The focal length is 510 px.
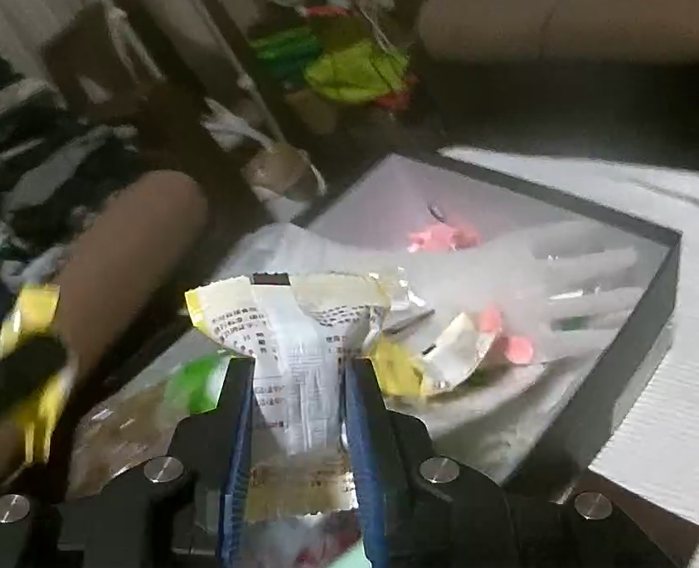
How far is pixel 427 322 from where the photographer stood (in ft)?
1.120

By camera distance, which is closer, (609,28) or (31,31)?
(609,28)

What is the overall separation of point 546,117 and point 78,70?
120.0 centimetres

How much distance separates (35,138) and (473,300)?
89.7 cm

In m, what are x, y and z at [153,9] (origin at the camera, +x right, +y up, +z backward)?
(-0.570, 0.809, -1.271)

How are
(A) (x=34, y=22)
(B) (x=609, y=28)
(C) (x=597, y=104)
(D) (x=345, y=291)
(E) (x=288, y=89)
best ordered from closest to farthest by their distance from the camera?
(D) (x=345, y=291), (B) (x=609, y=28), (C) (x=597, y=104), (A) (x=34, y=22), (E) (x=288, y=89)

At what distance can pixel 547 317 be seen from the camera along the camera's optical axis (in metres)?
0.309

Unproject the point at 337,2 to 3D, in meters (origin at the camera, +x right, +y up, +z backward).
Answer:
(-0.019, 0.785, -1.273)

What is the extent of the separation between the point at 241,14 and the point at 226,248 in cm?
113.2

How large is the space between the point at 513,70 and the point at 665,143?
13.18 inches

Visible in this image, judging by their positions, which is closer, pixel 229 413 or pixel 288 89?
pixel 229 413

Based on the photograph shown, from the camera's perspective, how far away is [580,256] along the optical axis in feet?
0.991

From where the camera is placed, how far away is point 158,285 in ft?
2.823

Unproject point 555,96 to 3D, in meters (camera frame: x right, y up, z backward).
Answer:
(0.410, 0.354, -0.892)

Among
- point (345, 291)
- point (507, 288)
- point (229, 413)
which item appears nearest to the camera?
point (229, 413)

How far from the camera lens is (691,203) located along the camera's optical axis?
15.04 inches

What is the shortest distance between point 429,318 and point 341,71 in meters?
1.104

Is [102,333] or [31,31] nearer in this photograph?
[102,333]

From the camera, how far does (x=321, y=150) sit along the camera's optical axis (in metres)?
1.576

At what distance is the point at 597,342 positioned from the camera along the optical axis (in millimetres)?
301

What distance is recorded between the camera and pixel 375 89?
1.286 meters

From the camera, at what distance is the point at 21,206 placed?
800 mm

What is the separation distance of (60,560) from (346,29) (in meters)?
1.370
